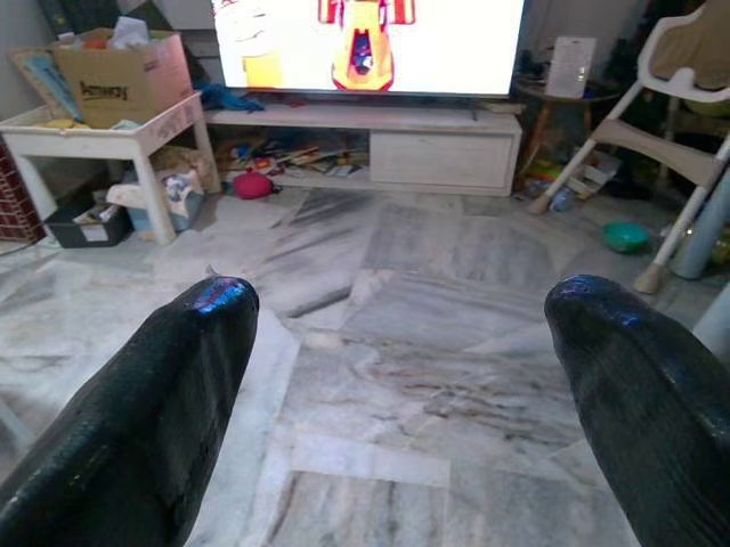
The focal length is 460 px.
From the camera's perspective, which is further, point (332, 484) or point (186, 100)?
point (186, 100)

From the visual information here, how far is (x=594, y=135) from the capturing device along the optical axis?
61.82 inches

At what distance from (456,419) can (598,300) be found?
988 mm

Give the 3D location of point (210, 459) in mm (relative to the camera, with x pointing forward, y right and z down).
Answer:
(80, -27, 33)

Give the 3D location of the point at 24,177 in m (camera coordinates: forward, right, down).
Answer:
(1.511, -1.104, -0.289)

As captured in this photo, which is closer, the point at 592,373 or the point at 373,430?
the point at 592,373

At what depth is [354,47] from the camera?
1742mm

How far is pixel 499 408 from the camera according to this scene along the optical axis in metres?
1.026

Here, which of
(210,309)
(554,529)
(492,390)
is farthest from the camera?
(492,390)

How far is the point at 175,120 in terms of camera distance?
157.1cm

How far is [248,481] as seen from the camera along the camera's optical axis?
2.931 ft

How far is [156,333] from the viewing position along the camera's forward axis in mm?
72

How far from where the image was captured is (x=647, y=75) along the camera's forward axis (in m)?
1.411

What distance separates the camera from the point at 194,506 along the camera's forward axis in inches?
2.95

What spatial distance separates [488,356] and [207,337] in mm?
1143

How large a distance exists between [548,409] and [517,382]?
0.296ft

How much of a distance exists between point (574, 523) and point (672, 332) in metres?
0.948

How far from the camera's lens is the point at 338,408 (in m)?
1.025

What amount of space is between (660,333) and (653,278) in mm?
1493

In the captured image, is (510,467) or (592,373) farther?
(510,467)

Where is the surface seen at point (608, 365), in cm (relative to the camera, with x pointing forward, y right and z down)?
(7.9, 4.1, 1.7)

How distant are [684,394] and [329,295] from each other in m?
1.289

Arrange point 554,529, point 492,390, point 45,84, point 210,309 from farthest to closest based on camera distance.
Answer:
point 45,84
point 492,390
point 554,529
point 210,309
